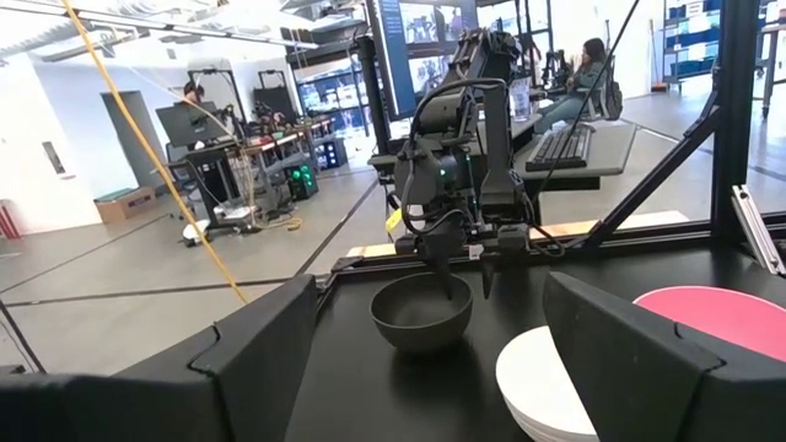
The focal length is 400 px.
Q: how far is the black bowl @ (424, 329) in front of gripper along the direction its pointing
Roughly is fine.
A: Roughly 34 cm ahead of the tips.
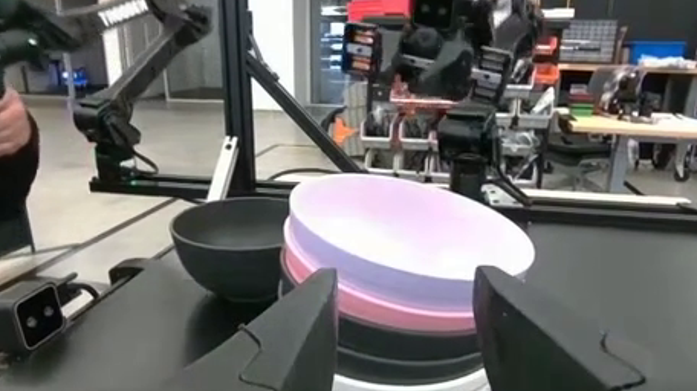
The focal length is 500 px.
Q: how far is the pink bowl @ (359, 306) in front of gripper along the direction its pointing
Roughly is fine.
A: Roughly 12 cm ahead of the tips.
